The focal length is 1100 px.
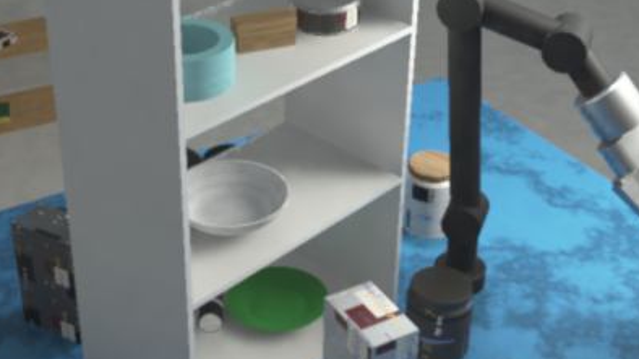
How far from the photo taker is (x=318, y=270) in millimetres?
1613

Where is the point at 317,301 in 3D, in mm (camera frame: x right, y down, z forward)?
(-3, 168, 1534)

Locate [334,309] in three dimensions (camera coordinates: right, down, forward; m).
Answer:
(0.018, 0.151, 1.294)

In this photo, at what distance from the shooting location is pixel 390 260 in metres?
1.509

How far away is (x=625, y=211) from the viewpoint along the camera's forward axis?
69.77 inches

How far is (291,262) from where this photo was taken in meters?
1.628

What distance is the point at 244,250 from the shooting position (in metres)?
1.288

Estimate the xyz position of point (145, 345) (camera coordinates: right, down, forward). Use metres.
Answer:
(-0.203, 0.193, 1.297)

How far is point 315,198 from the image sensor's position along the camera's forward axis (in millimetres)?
1383

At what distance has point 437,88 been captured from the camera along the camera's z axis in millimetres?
2116

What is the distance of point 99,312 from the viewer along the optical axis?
4.415 ft

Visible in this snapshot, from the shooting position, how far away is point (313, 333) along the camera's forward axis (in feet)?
4.905

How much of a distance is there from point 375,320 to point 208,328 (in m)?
0.302
